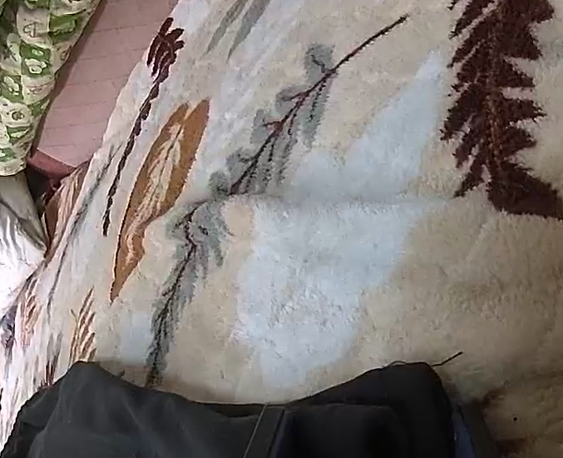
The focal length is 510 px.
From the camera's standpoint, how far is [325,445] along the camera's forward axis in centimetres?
12.2

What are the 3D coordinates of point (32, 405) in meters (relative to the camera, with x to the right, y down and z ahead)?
(-0.263, 0.169, 0.462)

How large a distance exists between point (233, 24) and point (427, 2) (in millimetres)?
205

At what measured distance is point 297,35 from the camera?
0.254 m

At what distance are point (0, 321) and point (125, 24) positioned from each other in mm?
620

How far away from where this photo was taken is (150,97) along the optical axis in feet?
1.568

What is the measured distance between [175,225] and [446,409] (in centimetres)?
21.7

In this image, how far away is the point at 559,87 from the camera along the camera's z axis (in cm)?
12.2

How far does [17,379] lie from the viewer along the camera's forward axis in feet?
2.349

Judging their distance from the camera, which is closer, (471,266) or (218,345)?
(471,266)

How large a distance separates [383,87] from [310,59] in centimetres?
6.2

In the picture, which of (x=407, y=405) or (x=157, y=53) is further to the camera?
(x=157, y=53)

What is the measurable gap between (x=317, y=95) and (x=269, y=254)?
7.1 centimetres

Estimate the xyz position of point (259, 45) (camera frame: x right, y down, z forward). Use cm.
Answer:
(-1.5, -10.9, 29.2)

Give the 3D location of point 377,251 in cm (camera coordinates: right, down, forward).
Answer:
(3.0, 0.7, 15.9)

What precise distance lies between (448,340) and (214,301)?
13.8cm

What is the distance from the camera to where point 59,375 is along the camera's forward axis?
0.494m

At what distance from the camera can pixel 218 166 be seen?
281mm

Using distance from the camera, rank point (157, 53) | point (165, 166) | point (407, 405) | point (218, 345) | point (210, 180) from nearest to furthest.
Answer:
1. point (407, 405)
2. point (218, 345)
3. point (210, 180)
4. point (165, 166)
5. point (157, 53)

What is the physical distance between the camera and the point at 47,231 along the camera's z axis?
0.718 m

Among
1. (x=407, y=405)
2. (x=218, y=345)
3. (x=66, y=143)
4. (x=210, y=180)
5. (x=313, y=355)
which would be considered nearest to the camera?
(x=407, y=405)

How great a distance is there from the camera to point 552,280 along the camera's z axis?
10.7 centimetres
